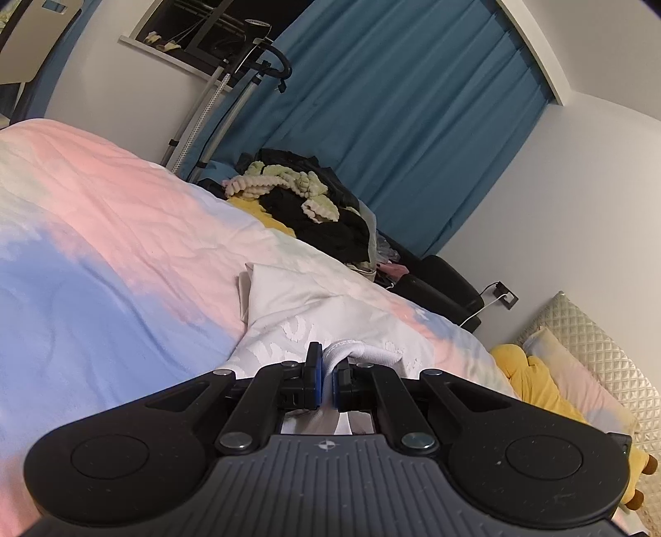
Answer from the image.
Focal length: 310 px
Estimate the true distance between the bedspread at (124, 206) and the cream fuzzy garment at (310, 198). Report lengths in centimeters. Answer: Close to 100.8 cm.
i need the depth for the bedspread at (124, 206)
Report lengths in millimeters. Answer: The camera is 345 mm from the bedspread at (124, 206).
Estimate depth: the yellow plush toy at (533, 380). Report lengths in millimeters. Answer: Roughly 968 mm.
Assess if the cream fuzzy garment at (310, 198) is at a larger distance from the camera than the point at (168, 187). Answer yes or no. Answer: yes
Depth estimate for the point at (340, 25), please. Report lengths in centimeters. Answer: Looks like 114.7 cm.
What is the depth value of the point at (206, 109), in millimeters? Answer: About 972 mm from the camera.
